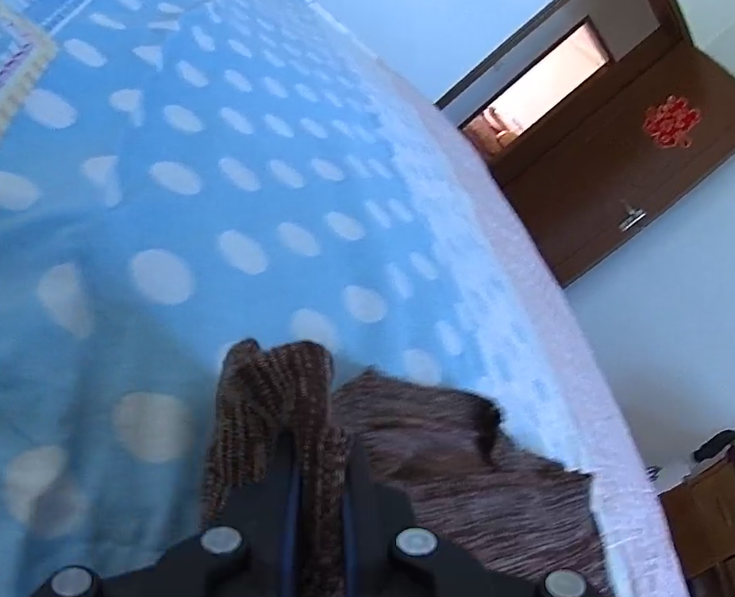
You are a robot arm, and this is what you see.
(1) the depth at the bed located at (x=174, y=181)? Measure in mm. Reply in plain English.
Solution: About 243mm.
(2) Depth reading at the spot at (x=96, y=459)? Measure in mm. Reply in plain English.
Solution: Close to 130mm.
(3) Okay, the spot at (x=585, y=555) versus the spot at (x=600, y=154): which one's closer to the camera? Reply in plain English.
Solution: The spot at (x=585, y=555), it seems.
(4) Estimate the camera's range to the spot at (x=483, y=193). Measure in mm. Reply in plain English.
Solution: Looks like 933mm.
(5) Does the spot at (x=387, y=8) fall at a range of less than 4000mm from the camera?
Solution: Yep
